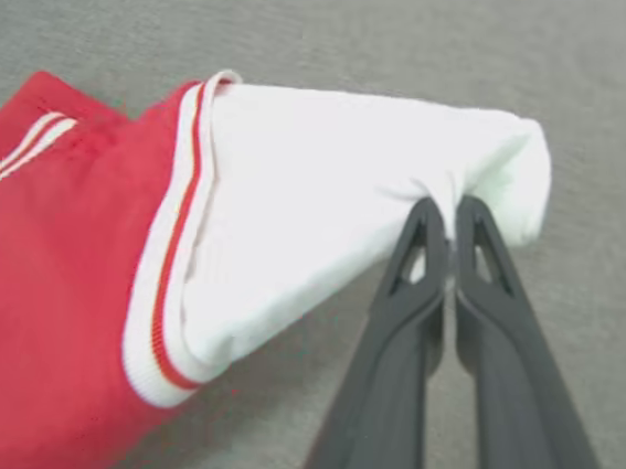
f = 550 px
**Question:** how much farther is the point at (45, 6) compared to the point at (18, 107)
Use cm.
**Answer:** 5.3

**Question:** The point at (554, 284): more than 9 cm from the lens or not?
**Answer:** Yes.

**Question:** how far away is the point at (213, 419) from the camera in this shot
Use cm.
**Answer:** 23.4

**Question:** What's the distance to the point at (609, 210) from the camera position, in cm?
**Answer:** 23.6

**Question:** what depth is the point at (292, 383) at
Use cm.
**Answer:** 23.2

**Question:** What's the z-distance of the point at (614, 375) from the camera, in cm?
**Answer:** 21.1

